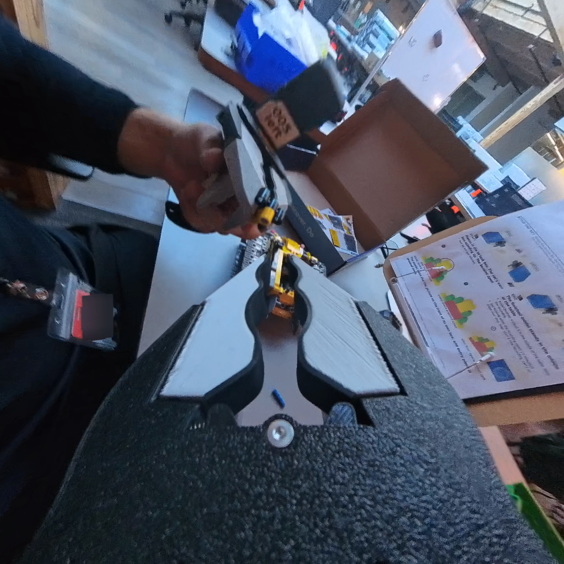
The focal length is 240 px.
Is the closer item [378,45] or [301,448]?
[301,448]

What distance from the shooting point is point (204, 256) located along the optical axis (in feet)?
1.186

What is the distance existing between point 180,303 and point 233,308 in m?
0.239

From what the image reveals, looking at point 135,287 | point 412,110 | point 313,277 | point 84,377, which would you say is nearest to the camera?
point 313,277

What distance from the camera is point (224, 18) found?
773 mm

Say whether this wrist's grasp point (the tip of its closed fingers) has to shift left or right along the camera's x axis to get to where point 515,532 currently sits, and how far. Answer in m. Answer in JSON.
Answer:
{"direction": "right", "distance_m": 0.042}

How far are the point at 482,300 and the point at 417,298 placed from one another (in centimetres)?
9.9

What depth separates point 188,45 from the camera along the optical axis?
245.7cm

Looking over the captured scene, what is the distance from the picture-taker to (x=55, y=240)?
30.5cm

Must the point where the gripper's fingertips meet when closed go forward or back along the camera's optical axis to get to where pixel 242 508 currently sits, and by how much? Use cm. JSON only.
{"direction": "back", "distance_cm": 11.1}

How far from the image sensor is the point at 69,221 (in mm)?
944

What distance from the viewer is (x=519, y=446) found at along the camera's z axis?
163.3 cm

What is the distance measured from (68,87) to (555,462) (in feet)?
8.277

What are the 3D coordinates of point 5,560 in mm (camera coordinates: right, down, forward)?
(-233, 235, 199)

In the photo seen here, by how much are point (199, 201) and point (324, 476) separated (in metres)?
0.184

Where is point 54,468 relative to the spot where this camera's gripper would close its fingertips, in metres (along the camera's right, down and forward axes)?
(-0.224, 0.198, 0.081)

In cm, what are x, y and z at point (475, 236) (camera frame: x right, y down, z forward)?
(37.3, -8.8, 45.5)

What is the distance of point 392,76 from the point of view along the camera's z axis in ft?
7.769

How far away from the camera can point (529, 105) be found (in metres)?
4.962

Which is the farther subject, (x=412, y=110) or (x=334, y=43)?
(x=334, y=43)

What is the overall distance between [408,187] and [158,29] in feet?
10.443

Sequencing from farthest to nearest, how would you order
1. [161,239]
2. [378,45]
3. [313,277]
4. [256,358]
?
[378,45] → [161,239] → [313,277] → [256,358]

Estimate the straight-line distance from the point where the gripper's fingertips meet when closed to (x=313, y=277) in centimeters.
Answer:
4.4

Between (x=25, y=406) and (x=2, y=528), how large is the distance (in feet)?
0.336

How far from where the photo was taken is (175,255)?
0.336 metres

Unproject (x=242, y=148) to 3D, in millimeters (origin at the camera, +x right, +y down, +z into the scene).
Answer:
(-27, -91, 161)

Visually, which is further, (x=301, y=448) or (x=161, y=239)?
(x=161, y=239)
